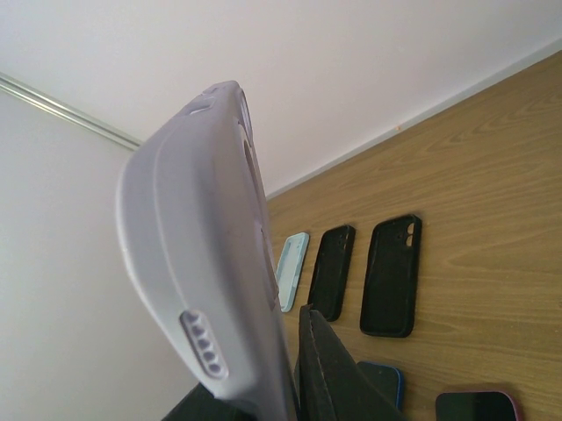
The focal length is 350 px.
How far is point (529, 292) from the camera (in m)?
0.289
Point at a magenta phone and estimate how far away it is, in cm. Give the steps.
Pixel: (488, 405)
Endpoints: (435, 406), (515, 406)
Apparent span = 515 - 435 = 80 px
Real span: about 6.7 cm
Distance from the camera = focal length * real span / apparent span = 350 * 6.7 / 80 = 29.3 cm
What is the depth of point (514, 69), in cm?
41.3
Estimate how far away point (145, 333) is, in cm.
83.2
